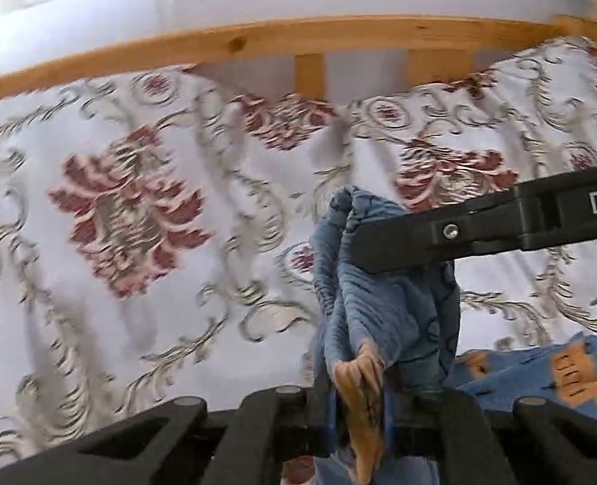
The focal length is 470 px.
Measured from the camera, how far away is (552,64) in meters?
0.599

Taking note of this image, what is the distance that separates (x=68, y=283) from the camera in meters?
0.360

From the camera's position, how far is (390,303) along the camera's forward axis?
5.29 inches

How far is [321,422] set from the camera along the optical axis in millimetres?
92

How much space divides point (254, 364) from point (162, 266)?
0.133 m

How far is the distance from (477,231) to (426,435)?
0.058 m

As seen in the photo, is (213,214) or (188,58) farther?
(188,58)

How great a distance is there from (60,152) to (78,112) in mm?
71

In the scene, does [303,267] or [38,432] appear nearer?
[38,432]

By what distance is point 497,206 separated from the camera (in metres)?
0.118

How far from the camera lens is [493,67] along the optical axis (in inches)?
26.17

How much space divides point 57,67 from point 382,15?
49.7 cm

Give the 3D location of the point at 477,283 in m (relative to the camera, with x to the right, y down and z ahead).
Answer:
(0.176, 0.041, 0.437)

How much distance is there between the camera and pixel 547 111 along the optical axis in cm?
55.8

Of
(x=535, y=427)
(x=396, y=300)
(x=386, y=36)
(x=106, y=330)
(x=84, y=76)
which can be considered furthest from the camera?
(x=386, y=36)

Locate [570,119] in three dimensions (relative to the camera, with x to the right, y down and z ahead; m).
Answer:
(0.359, -0.170, 0.533)

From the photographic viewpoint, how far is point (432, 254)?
12.5 cm

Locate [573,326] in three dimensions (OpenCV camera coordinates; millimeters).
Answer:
(249, 77, 367)

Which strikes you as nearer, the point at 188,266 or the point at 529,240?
the point at 529,240

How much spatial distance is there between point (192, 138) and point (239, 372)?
0.887 ft

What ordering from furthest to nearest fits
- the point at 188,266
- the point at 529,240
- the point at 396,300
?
the point at 188,266
the point at 396,300
the point at 529,240

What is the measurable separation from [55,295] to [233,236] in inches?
7.31

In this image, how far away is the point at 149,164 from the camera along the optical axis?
472 millimetres
